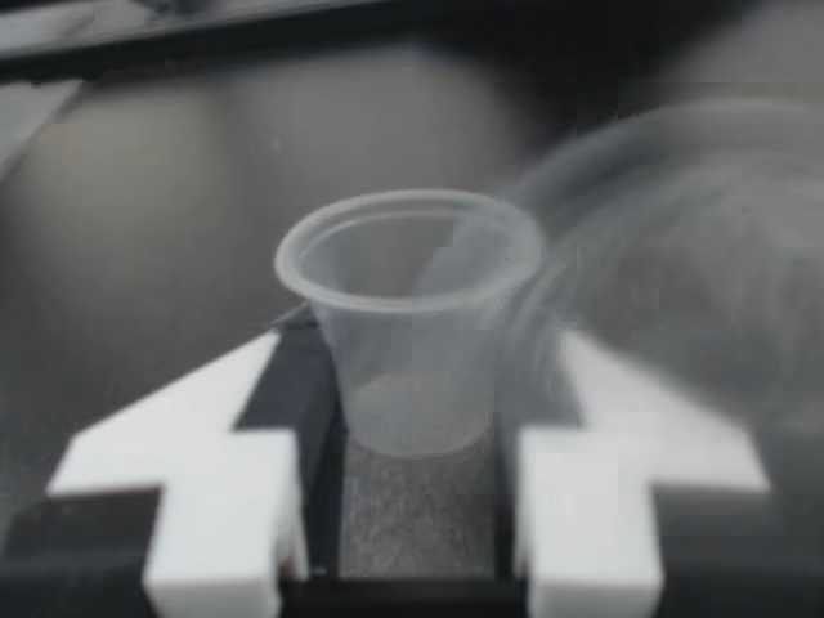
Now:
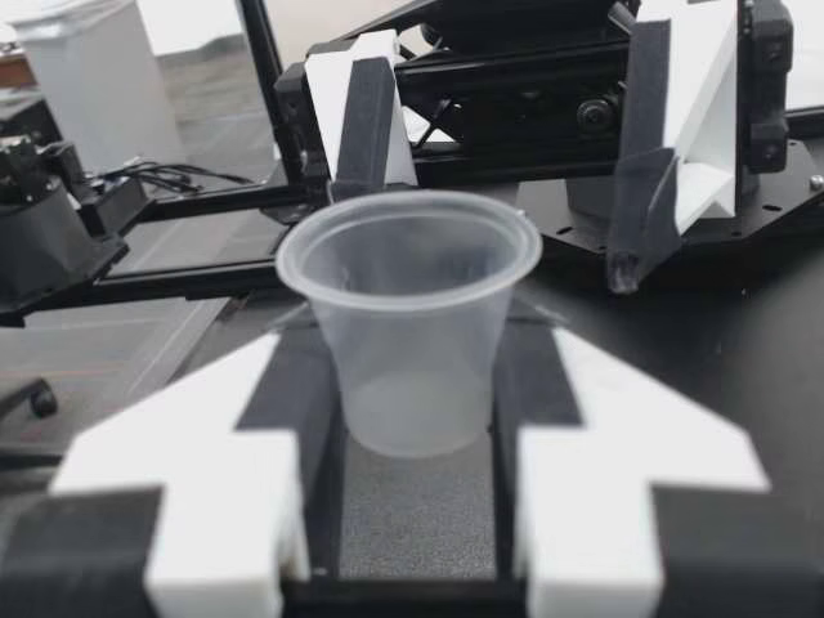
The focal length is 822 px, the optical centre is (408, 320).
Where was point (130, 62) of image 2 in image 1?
out of view
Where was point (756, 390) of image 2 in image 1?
[680, 134]
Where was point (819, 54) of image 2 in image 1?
out of view
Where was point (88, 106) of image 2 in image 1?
out of view
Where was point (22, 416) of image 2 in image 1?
out of view
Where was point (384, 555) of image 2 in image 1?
[228, 320]
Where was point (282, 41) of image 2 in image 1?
out of view
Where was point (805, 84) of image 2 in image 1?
out of view
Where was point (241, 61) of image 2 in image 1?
out of view
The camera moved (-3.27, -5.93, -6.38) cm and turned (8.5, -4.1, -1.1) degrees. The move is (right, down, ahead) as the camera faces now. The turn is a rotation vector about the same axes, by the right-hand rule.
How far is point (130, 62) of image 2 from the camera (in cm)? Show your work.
Match in image 1: out of view, so can't triangulate
Depth ~ 351.4 cm
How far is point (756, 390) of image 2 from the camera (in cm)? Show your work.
Match in image 1: (680, 134)
Lens distortion: small
Corrected for the turn = (680, 134) rotated by (-8.5, 4.1, 1.1) degrees = (743, 262)
Parallax in y = 262 - 390 = -128 px
Pixels from centre = 262 - 320 = -58 px
Depth = (focal length * move down - pixels from centre * move ahead) / parallax = (822 * (-5.93) - (-58) * (-6.38)) / (-128) = (-4874.46 - 370.04) / (-128) = -5244.5 / (-128) = 41.0 cm
